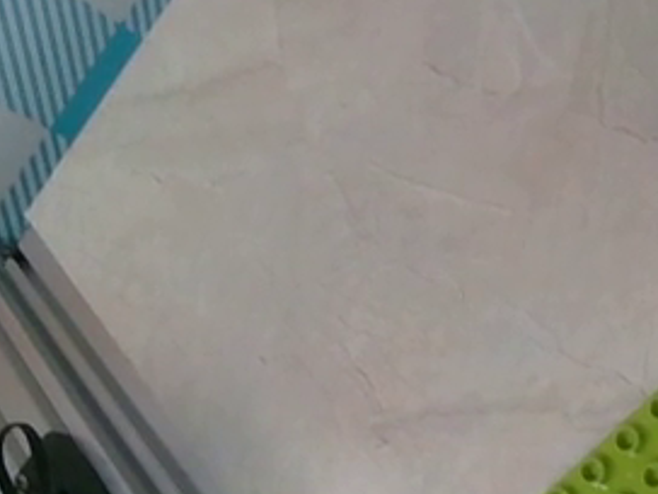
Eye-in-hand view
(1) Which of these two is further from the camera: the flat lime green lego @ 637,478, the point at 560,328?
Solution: That's the point at 560,328.
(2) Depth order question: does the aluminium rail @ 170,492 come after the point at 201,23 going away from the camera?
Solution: No.
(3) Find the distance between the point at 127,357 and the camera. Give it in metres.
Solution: 0.518 metres or so.
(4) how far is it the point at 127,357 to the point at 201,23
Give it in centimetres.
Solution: 20.5 centimetres or so.
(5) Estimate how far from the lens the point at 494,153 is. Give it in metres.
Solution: Depth: 0.403 metres.
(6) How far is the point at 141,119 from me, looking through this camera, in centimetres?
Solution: Somewhere near 58.9 centimetres.
